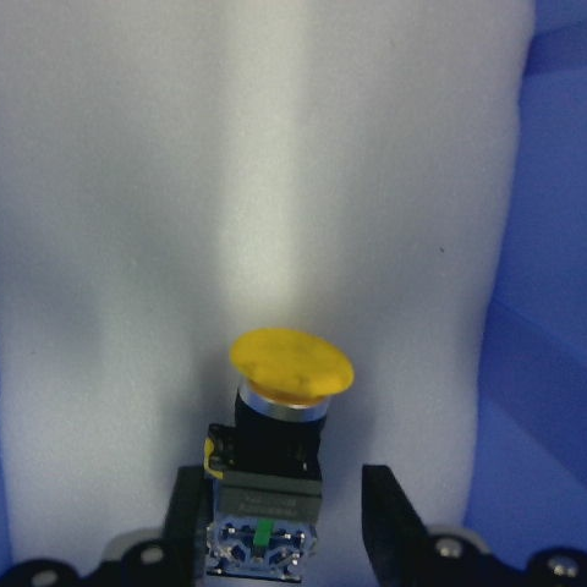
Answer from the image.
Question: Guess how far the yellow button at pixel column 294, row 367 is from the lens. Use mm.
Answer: 174 mm.

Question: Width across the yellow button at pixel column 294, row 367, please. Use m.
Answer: 0.040 m.

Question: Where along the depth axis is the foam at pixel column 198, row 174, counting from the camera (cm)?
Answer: 18.2 cm.

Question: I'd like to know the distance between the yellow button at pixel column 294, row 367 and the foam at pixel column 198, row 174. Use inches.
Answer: 2.7 in.

